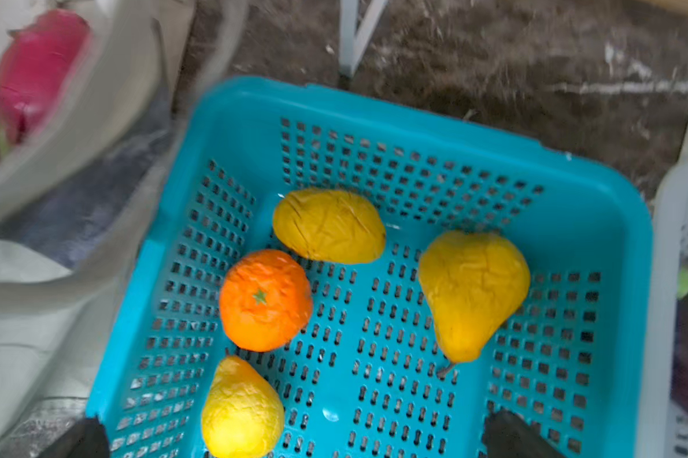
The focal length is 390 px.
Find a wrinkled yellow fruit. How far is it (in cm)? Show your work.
Position in the image: (326, 224)
Endpoints: (272, 217), (385, 232)
Apparent size = sqrt((385 - 272)^2 + (232 - 217)^2) = 114 px
Real size: about 8.1 cm
Distance = focal length * real size / apparent size = 390 * 8.1 / 114 = 27.7 cm
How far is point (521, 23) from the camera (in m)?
0.354
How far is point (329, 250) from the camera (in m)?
0.268
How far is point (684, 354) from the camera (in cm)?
23.1
